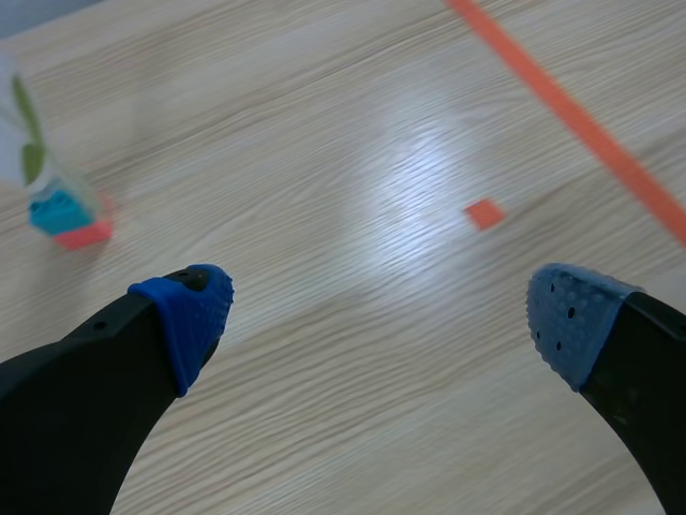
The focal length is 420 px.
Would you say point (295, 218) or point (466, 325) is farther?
point (295, 218)

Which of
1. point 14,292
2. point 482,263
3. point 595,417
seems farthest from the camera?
point 14,292

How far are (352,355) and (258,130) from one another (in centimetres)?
19.0

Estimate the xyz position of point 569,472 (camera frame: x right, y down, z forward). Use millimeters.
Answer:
(115, 107, 215)

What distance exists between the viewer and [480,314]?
0.829ft

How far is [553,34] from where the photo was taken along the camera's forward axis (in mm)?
335

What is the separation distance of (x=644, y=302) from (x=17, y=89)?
0.307 metres

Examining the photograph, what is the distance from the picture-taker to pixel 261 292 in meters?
0.274

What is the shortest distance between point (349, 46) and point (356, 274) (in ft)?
0.680

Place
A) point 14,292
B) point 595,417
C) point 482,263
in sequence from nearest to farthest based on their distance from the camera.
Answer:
point 595,417
point 482,263
point 14,292

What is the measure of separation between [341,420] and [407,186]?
16.0 centimetres

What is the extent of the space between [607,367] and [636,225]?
0.224m

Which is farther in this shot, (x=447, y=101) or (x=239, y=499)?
(x=447, y=101)

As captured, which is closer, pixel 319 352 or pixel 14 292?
pixel 319 352

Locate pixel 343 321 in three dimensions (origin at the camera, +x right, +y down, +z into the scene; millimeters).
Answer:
(-2, 34, 260)

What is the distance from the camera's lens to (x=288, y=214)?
295 mm

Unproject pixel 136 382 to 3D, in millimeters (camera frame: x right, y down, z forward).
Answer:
(-42, 23, 83)

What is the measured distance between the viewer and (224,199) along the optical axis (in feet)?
1.003

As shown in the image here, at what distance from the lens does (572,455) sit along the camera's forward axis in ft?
0.716

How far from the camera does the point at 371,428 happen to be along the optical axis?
234 mm

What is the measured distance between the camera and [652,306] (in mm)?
79

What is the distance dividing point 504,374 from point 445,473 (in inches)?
2.48

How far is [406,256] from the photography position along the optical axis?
27.3 centimetres
